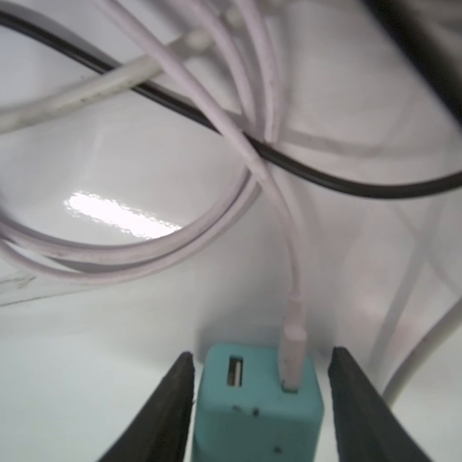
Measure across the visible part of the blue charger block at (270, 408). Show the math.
Real size ~ 3.6 cm
Edges: (197, 403), (323, 413)
Size in pixels = sqrt((323 - 197)**2 + (413 - 403)**2) = 126 px
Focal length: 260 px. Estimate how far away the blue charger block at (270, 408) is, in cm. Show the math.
Depth = focal length * real size / size in pixels = 260 * 3.6 / 126 = 7.4 cm
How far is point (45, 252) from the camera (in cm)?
8.4
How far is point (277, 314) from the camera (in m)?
0.097
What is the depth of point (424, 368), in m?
0.104
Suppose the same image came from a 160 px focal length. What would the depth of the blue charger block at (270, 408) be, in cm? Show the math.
Depth = focal length * real size / size in pixels = 160 * 3.6 / 126 = 4.6 cm
